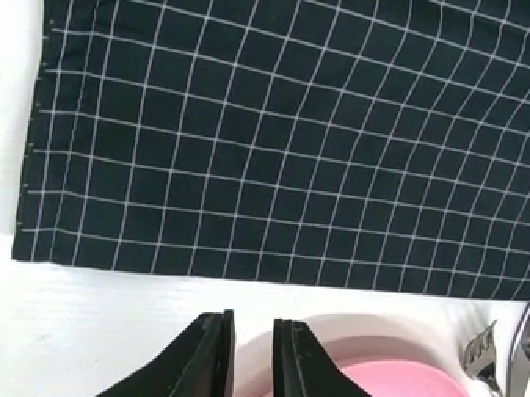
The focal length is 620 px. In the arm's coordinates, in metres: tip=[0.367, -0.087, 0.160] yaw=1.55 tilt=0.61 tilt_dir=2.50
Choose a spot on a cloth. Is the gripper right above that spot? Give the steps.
Cloth: pixel (439, 87)
Where the gripper would land: (143, 186)
Gap right in the image ≈ 0.143 m
Gap up in the image ≈ 0.036 m
Image right, in the arm's axes = (cos(yaw), sin(yaw)) = (cos(1.55), sin(1.55)) = (0.021, 1.000)
Image up, in the arm's axes = (-sin(yaw), cos(yaw)) = (-1.000, 0.021)
Move = gap right · image right + gap up · image up = 0.143 · (0.021, 1.000) + 0.036 · (-1.000, 0.021) = (-0.033, 0.144) m
New position = tip + move = (0.367, -0.087) + (-0.033, 0.144) = (0.334, 0.057) m
Length of the move = √((-0.033)² + 0.144²) = 0.148 m
Lined up (within 0.02 m)? 0.148 ≥ 0.02, so no
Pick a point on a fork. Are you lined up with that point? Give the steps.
Fork: pixel (479, 358)
Where the gripper would land: (143, 186)
Gap right in the image ≈ 0.212 m
Gap up in the image ≈ -0.143 m
Image right, in the arm's axes = (cos(yaw), sin(yaw)) = (cos(1.55), sin(1.55)) = (0.021, 1.000)
Image up, in the arm's axes = (-sin(yaw), cos(yaw)) = (-1.000, 0.021)
Move = gap right · image right + gap up · image up = 0.212 · (0.021, 1.000) + (-0.143) · (-1.000, 0.021) = (0.147, 0.209) m
New position = tip + move = (0.367, -0.087) + (0.147, 0.209) = (0.514, 0.122) m
Length of the move = √(0.147² + 0.209²) = 0.256 m
Lined up (within 0.02 m)? 0.256 ≥ 0.02, so no
